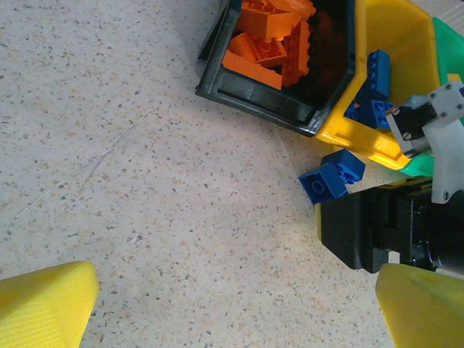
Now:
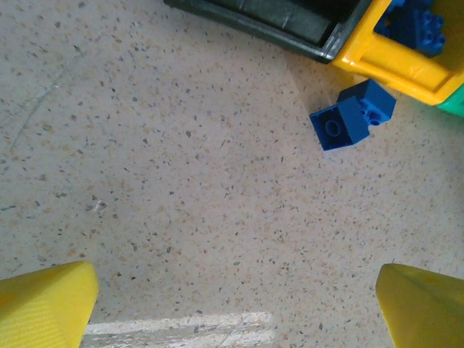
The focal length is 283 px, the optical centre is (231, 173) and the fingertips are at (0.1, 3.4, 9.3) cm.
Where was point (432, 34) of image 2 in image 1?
[386, 117]
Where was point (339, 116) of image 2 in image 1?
[321, 178]
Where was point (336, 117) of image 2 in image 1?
[319, 178]
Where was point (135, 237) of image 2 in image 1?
[162, 264]
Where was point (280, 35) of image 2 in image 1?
[276, 117]
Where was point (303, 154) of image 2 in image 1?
[294, 205]
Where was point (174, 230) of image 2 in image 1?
[192, 260]
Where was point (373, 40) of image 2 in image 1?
[343, 122]
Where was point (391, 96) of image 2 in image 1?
[362, 162]
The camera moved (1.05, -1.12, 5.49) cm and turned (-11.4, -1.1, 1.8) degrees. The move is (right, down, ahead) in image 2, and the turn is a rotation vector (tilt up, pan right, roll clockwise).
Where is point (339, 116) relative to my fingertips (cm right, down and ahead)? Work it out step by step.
Same point in image 1: (321, 178)
Lens distortion: small
With the camera's turn undone = (321, 178) rotated by (11.4, 1.1, -1.8) degrees = (328, 118)
Parallax in x = 328 - 339 = -11 px
Pixels from centre = 328 - 231 = 97 px
Depth = (focal length * move right - pixels from centre * move ahead) / parallax = (283 * 1.05 - 97 * 5.49) / (-11) = (297.15 - 532.53) / (-11) = -235.38 / (-11) = 21.4 cm
Right of the camera = (x - centre x) * depth / focal length = (339 - 231) * 21.4 / 283 = 8.2 cm
Down from the camera = (y - centre y) * depth / focal length = (116 - 173) * 21.4 / 283 = -4.3 cm
From the fingertips = (right, down, depth) - fingertips = (8.2, -4.3, 21.4) - (0.1, 3.4, 9.3) = (8.1, -7.7, 12.1) cm
Would the fingertips close on that exact spot? no
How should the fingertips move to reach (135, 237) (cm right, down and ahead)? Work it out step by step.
Same point in image 1: (162, 264)
Lens distortion: small
With the camera's turn undone = (162, 264) rotated by (11.4, 1.1, -1.8) degrees = (172, 207)
Parallax in x = 172 - 135 = 37 px
Pixels from centre = 172 - 231 = -59 px
Depth = (focal length * move right - pixels from centre * move ahead) / parallax = (283 * 1.05 - (-59) * 5.49) / 37 = (297.15 - (-323.91)) / 37 = 621.06 / 37 = 16.8 cm
Right of the camera = (x - centre x) * depth / focal length = (135 - 231) * 16.8 / 283 = -5.7 cm
Down from the camera = (y - centre y) * depth / focal length = (237 - 173) * 16.8 / 283 = 3.8 cm
From the fingertips = (right, down, depth) - fingertips = (-5.7, 3.8, 16.8) - (0.1, 3.4, 9.3) = (-5.8, 0.4, 7.5) cm
Would the fingertips close on that exact spot? no
